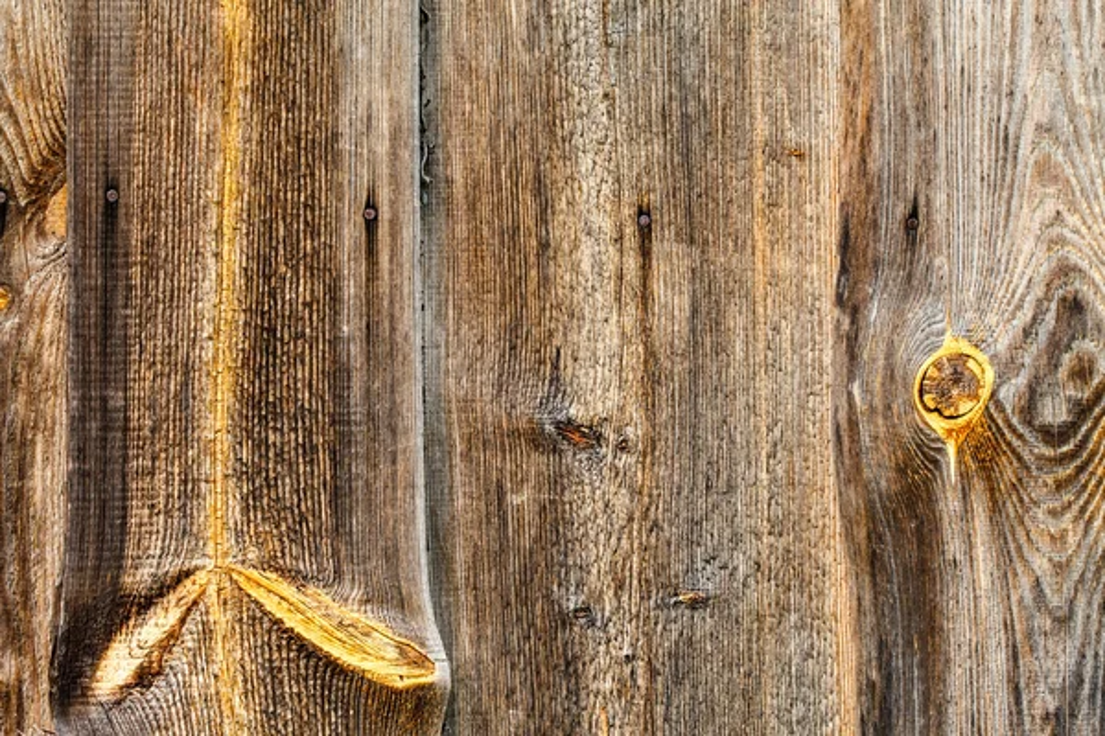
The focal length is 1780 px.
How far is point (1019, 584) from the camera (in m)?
0.691
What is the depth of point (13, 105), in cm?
72.6
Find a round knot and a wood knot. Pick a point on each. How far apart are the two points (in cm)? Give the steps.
Round knot: pixel (953, 385), depth ≈ 68.3 cm
Wood knot: pixel (953, 389), depth ≈ 68.3 cm
Gap across the image ≈ 0.1 cm
Depth gap = 68.3 - 68.3 = 0.0 cm
Straight-line distance = √(gap across the image² + depth gap²) = √(0.1² + 0.0²) = 0.1 cm
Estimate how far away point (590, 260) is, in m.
0.717
